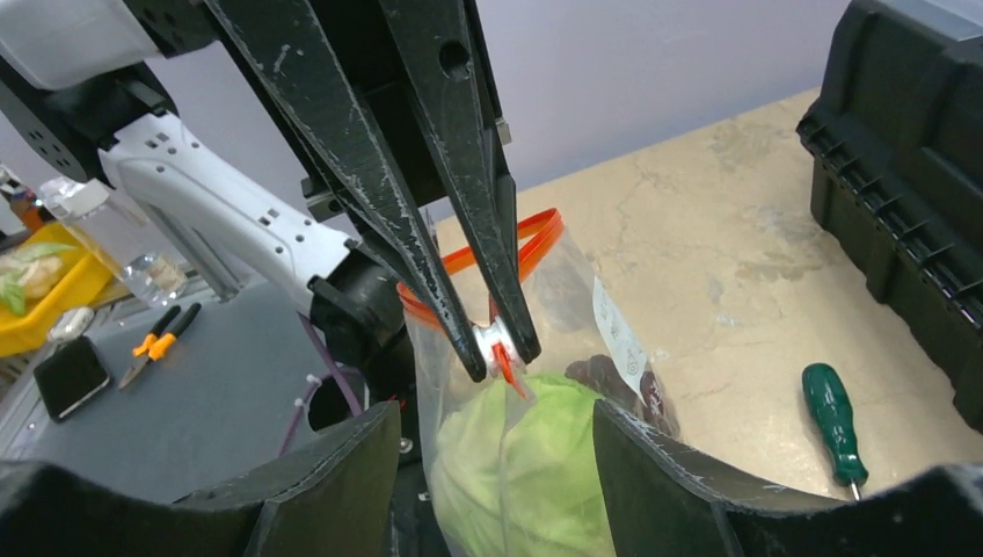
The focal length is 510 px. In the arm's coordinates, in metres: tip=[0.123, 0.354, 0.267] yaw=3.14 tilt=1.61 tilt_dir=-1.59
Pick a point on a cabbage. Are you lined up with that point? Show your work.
Cabbage: pixel (554, 521)
Going straight down, the gripper lands at: (492, 408)
Error right in the image ≈ 0.003 m
Error up in the image ≈ 0.002 m
Image right, in the arm's axes = (cos(yaw), sin(yaw)) = (cos(3.14), sin(3.14)) = (-1.000, 0.002)
Image up, in the arm's axes = (-sin(yaw), cos(yaw)) = (-0.002, -1.000)
Move = error right × image right + error up × image up = 0.003 × (-1.000, 0.002) + 0.002 × (-0.002, -1.000) = (-0.003, -0.002) m
Goal = tip + move = (0.123, 0.354) + (-0.003, -0.002) = (0.120, 0.352) m
Distance to move = √((-0.003)² + (-0.002)²) = 0.004 m
Lined up (within 0.02 m)? 0.004 < 0.02, so yes
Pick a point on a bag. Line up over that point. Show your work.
Bag: pixel (507, 426)
Going straight down, the gripper lands at: (492, 408)
Error right in the image ≈ -0.011 m (measured in the arm's xy plane; from this camera angle, the point appears right of the landing spot)
Error up in the image ≈ 0.037 m (measured in the arm's xy plane; from this camera angle, the point appears below the landing spot)
Image right, in the arm's axes = (cos(yaw), sin(yaw)) = (cos(3.14), sin(3.14)) = (-1.000, 0.002)
Image up, in the arm's axes = (-sin(yaw), cos(yaw)) = (-0.002, -1.000)
Move = error right × image right + error up × image up = -0.011 × (-1.000, 0.002) + 0.037 × (-0.002, -1.000) = (0.011, -0.037) m
Goal = tip + move = (0.123, 0.354) + (0.011, -0.037) = (0.134, 0.317) m
Distance to move = √(0.011² + (-0.037)²) = 0.039 m
Lined up already (within 0.02 m)? 0.039 ≥ 0.02, so no
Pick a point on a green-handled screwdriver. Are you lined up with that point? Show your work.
Green-handled screwdriver: pixel (828, 400)
Going straight down, the gripper lands at: (492, 408)
Error right in the image ≈ 0.183 m
Error up in the image ≈ 0.124 m
Image right, in the arm's axes = (cos(yaw), sin(yaw)) = (cos(3.14), sin(3.14)) = (-1.000, 0.002)
Image up, in the arm's axes = (-sin(yaw), cos(yaw)) = (-0.002, -1.000)
Move = error right × image right + error up × image up = 0.183 × (-1.000, 0.002) + 0.124 × (-0.002, -1.000) = (-0.183, -0.124) m
Goal = tip + move = (0.123, 0.354) + (-0.183, -0.124) = (-0.060, 0.230) m
Distance to move = √((-0.183)² + (-0.124)²) = 0.221 m
Lined up (within 0.02 m)? 0.221 ≥ 0.02, so no
